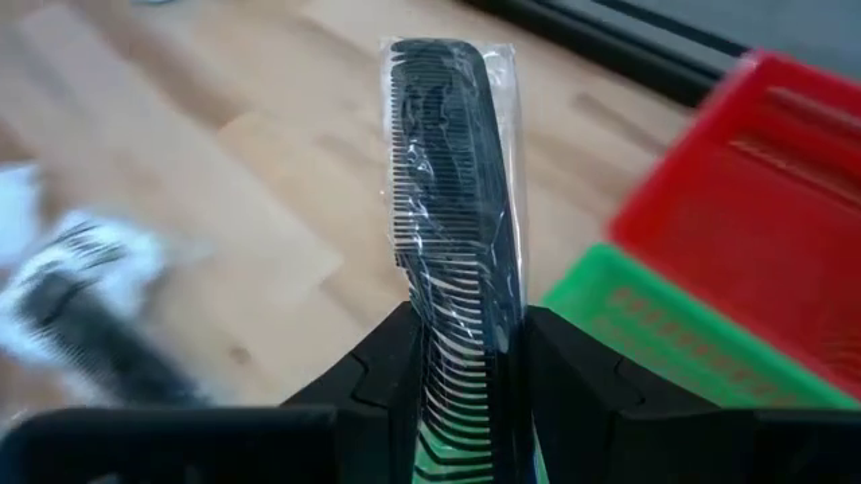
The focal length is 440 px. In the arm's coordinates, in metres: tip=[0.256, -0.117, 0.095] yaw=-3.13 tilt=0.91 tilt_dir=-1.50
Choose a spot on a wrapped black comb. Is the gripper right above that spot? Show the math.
Wrapped black comb: at (451, 175)
Spot straight below the gripper: (472, 318)
Gap right in the image ≈ -0.004 m
Gap up in the image ≈ 0.028 m
Image right, in the arm's axes = (cos(yaw), sin(yaw)) = (cos(-3.13), sin(-3.13)) = (-1.000, -0.012)
Image up, in the arm's axes = (-sin(yaw), cos(yaw)) = (0.012, -1.000)
Move = gap right × image right + gap up × image up = -0.004 × (-1.000, -0.012) + 0.028 × (0.012, -1.000) = (0.004, -0.028) m
New position = tip + move = (0.256, -0.117) + (0.004, -0.028) = (0.260, -0.145) m
Length of the move = √(0.004² + (-0.028)²) = 0.028 m
Lined up (within 0.02 m)? 0.028 ≥ 0.02, so no
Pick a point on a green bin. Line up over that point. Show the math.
Green bin: at (674, 352)
Spot straight below the gripper: (472, 318)
Gap right in the image ≈ 0.083 m
Gap up in the image ≈ 0.014 m, after correcting for the viewing angle (in raw pixels, the point is below the landing spot)
Image right, in the arm's axes = (cos(yaw), sin(yaw)) = (cos(-3.13), sin(-3.13)) = (-1.000, -0.012)
Image up, in the arm's axes = (-sin(yaw), cos(yaw)) = (0.012, -1.000)
Move = gap right × image right + gap up × image up = 0.083 × (-1.000, -0.012) + 0.014 × (0.012, -1.000) = (-0.083, -0.015) m
New position = tip + move = (0.256, -0.117) + (-0.083, -0.015) = (0.173, -0.132) m
Length of the move = √((-0.083)² + (-0.015)²) = 0.084 m
Lined up before moving (within 0.02 m)? 0.084 ≥ 0.02, so no
